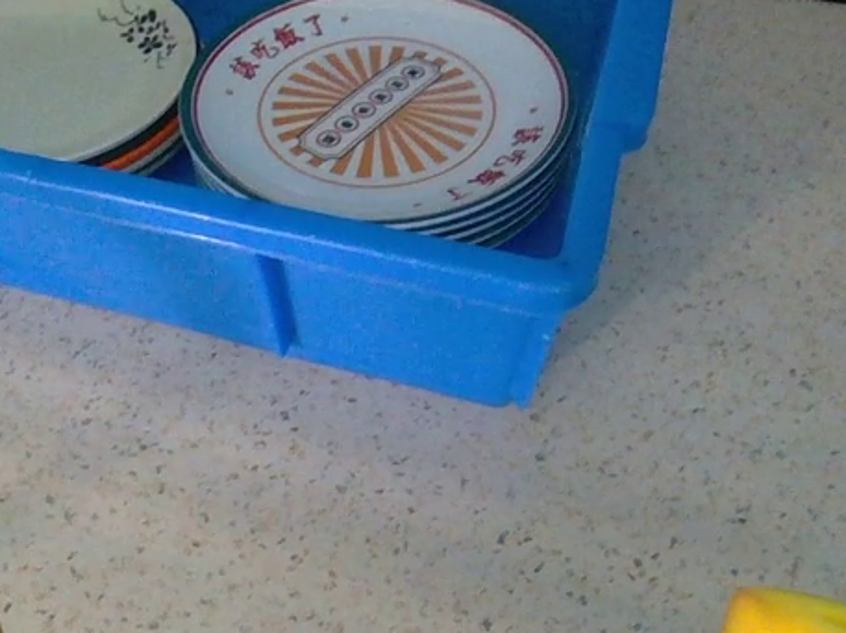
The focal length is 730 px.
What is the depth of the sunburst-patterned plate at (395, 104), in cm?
33.6
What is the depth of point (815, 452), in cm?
27.4
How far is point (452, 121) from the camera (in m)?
0.334
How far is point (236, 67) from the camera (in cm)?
35.6
